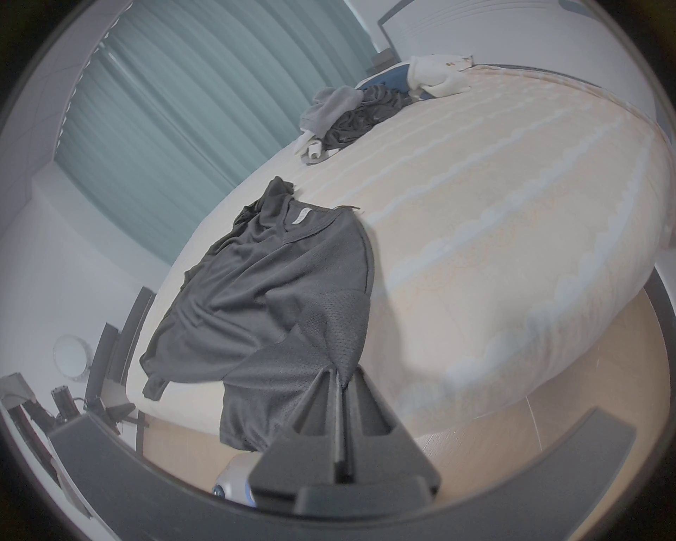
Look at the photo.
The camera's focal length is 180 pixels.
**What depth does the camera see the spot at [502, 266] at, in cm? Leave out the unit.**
9.0

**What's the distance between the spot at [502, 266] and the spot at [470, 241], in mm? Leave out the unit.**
29

